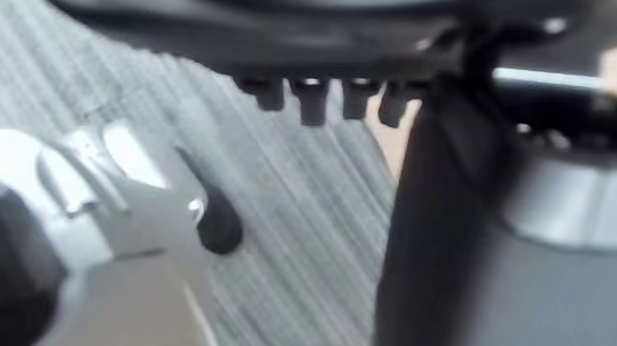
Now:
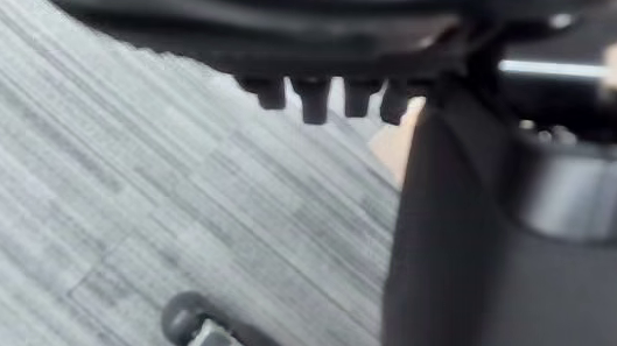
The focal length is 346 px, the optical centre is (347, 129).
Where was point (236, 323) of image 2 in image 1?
[209, 181]
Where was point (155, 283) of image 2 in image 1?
[154, 131]
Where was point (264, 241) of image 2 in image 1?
[247, 129]
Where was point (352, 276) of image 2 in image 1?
[309, 179]
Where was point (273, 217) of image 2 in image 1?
[260, 113]
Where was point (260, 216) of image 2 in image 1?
[250, 108]
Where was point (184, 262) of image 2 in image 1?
[181, 123]
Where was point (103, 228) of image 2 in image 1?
[122, 75]
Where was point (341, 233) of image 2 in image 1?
[311, 144]
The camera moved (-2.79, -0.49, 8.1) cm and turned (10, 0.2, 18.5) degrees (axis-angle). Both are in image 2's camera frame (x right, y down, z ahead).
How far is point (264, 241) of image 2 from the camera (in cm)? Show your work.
Match in image 1: (247, 129)
Lens distortion: small
With the camera's turn undone = (247, 129) rotated by (-10, -0.2, -18.5) degrees = (258, 222)
Disparity in y = 222 − 241 = -19 px
Pixels from centre = 222 − 129 = 93 px
Depth = (focal length × move down − pixels from centre × move ahead) ÷ disparity = (346 × (-0.49) − 93 × 8.1) ÷ (-19) = (-169.54 − 753.3) ÷ (-19) = -922.84 ÷ (-19) = 48.6 cm
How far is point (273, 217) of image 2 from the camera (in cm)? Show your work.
Match in image 1: (260, 113)
Lens distortion: small
With the camera's turn undone = (260, 113) rotated by (-10, -0.2, -18.5) degrees = (267, 202)
Disparity in y = 202 − 217 = -15 px
Pixels from centre = 202 − 129 = 73 px
Depth = (focal length × move down − pixels from centre × move ahead) ÷ disparity = (346 × (-0.49) − 73 × 8.1) ÷ (-15) = (-169.54 − 591.3) ÷ (-15) = -760.84 ÷ (-15) = 50.7 cm
